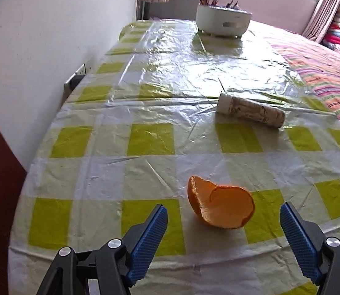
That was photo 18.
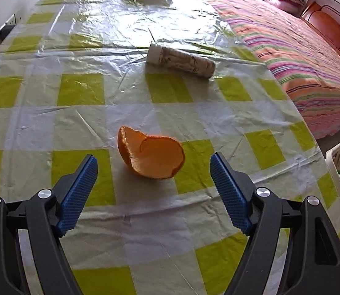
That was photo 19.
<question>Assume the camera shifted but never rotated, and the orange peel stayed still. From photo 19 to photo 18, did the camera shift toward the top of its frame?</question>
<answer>Yes</answer>
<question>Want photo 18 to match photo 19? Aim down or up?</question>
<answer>Down</answer>
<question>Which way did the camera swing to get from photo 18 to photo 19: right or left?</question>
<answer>Right</answer>
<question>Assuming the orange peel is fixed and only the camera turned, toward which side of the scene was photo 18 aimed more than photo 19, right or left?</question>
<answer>Left</answer>
